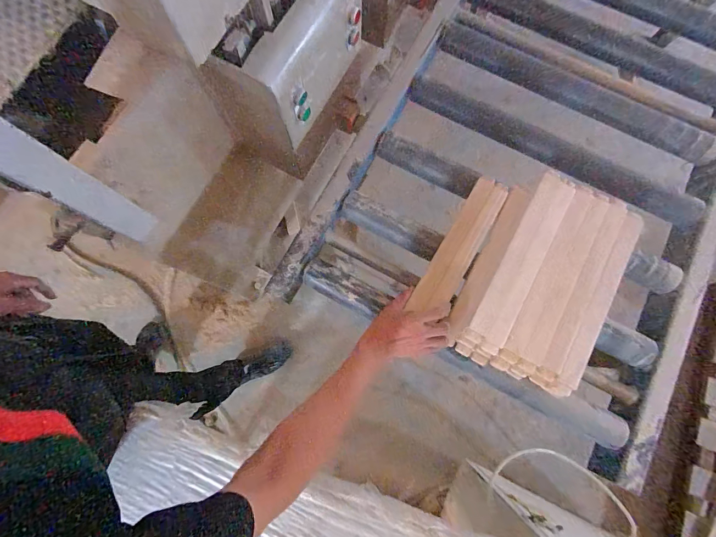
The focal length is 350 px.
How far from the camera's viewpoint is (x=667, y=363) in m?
0.61

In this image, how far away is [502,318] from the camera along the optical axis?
1.800ft

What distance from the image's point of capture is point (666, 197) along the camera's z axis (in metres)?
0.69

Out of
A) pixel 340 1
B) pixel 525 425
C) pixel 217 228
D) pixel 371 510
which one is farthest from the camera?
pixel 525 425

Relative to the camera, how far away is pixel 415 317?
54.3 cm

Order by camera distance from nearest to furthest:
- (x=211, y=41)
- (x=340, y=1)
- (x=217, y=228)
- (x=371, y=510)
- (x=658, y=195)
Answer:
(x=211, y=41) < (x=371, y=510) < (x=340, y=1) < (x=658, y=195) < (x=217, y=228)

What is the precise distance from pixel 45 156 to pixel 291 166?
49.6 centimetres

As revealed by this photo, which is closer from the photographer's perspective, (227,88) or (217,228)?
(227,88)

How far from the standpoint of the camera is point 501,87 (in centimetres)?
77.8

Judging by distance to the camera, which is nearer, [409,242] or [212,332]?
[409,242]

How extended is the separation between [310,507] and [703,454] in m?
1.52

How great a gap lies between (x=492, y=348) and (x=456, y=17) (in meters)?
0.74

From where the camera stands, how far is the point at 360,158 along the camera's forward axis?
26.18 inches

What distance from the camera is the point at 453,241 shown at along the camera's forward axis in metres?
0.64

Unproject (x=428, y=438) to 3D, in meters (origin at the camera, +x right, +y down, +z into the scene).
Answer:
(0.273, 0.658, 1.337)

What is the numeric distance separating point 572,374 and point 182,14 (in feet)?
2.34

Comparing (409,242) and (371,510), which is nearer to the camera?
(371,510)

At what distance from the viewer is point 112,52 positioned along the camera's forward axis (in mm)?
568

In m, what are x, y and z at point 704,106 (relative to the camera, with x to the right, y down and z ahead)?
(0.756, -0.353, 0.754)

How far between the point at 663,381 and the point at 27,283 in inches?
41.52

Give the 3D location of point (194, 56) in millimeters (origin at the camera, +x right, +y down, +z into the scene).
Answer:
(-211, -274, 446)

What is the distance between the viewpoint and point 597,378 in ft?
2.04

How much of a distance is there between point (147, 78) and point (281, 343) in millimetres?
963
